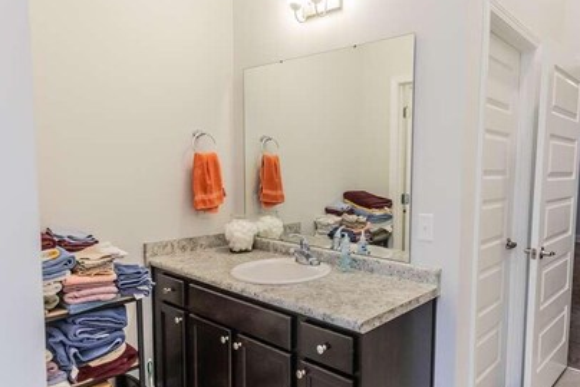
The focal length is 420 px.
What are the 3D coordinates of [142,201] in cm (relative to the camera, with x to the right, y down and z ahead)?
(-79, 4, 248)

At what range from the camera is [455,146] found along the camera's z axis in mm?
1686

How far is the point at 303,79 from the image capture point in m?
2.44

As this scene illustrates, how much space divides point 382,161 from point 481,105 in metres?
0.52

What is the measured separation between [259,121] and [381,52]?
38.7 inches

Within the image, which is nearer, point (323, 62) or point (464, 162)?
point (464, 162)

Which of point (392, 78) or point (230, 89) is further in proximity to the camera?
point (230, 89)

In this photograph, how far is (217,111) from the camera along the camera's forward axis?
108 inches

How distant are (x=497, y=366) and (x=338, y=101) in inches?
73.1

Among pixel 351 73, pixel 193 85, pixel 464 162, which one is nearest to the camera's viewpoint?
pixel 464 162

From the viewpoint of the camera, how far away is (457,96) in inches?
66.3

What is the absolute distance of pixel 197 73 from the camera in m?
2.66

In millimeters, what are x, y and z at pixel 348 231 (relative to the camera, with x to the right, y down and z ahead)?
(319, 202, 2217)

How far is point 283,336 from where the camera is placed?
1.72m

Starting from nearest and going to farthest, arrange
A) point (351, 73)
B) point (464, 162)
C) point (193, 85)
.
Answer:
point (464, 162) → point (351, 73) → point (193, 85)

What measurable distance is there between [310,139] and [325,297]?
3.51 ft

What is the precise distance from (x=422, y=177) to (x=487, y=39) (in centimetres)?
67

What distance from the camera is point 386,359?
1570mm

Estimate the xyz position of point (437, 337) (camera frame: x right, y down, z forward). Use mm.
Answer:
(658, 642, 1791)

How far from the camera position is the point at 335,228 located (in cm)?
229

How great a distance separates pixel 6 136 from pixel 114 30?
1.64 m

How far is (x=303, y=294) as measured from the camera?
1733mm

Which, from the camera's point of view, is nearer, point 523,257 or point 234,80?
point 523,257
